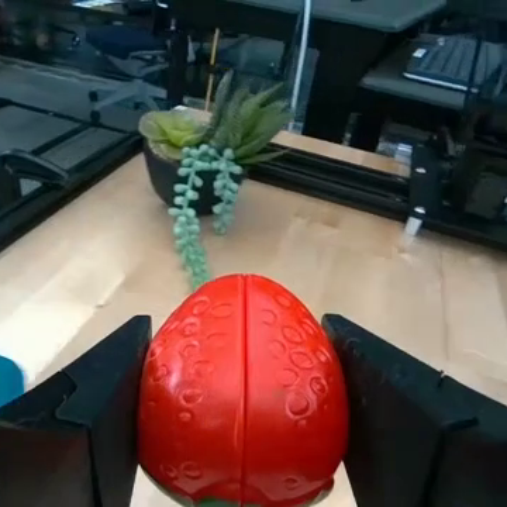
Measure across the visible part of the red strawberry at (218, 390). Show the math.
True size ≈ 3.7 cm
Edges: (140, 390), (345, 390)
Apparent size = 345 - 140 = 205 px
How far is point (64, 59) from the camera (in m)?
3.366
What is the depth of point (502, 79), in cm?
37.5
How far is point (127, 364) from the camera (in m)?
0.079
